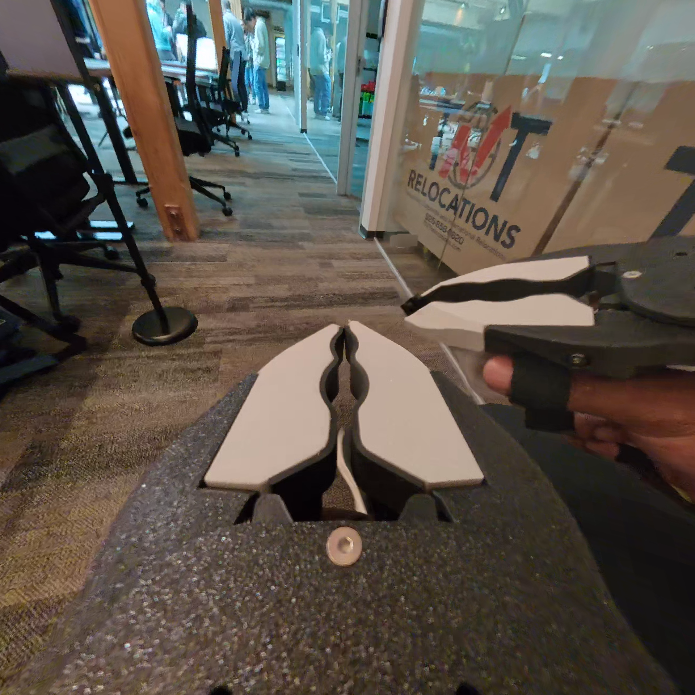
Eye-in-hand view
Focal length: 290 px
(1) As seen in the photo, which lies farther from the camera: the point at <561, 479> or the point at <151, 557>?
Solution: The point at <561, 479>.
(2) Who's closer to the camera, the point at <237, 106> or the point at <540, 460>?
Solution: The point at <540, 460>.
(3) What is the distance between the camera and the point at <682, 86>, in inches?
Solution: 26.3 inches.
(4) Estimate the camera's range to the point at <526, 362>. I need it in inches.
Solution: 5.3 inches.
(5) How far is the point at <383, 23> from where the picture was taken, in inches?
Solution: 61.5 inches.
(6) If you stretched a string from the point at <540, 460> straight to the point at <237, 106>, how long would it be, in inches?
Solution: 217.3 inches.
